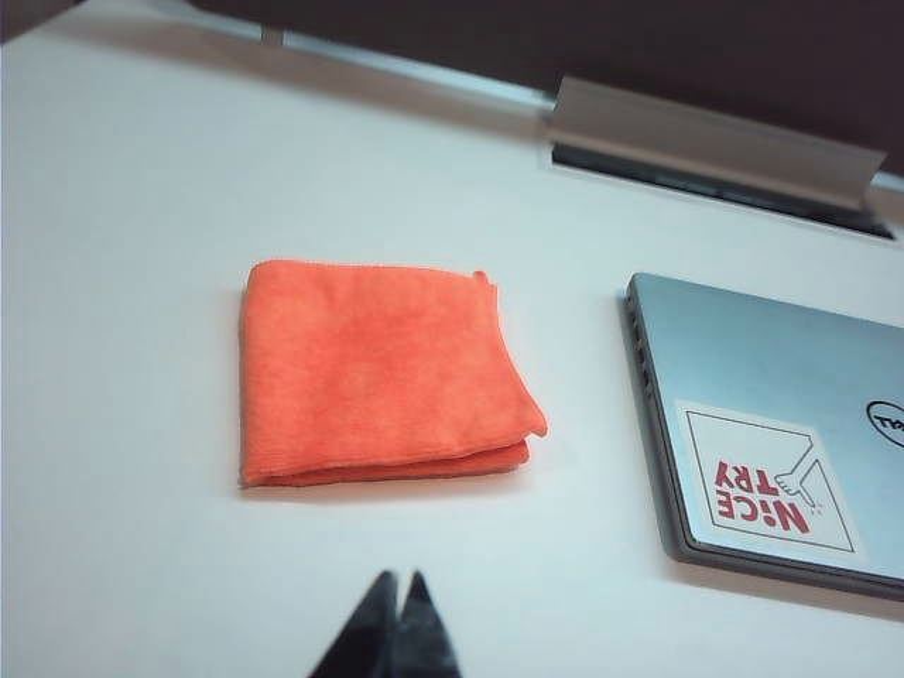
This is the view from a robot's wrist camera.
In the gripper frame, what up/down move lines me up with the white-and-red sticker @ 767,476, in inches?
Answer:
Down by 6 in.
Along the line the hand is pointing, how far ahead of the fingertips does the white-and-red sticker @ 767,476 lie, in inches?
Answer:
Approx. 8 in.
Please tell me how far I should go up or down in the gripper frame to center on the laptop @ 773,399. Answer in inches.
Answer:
Down by 6 in.
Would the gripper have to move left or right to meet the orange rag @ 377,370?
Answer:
Left.
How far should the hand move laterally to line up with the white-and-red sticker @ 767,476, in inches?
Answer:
Right by 7 in.
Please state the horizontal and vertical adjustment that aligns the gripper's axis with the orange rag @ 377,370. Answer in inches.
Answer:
Left by 2 in; down by 4 in.
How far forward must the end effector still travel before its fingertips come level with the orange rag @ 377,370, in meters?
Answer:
Approx. 0.23 m.
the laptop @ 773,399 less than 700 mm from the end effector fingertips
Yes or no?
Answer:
Yes.
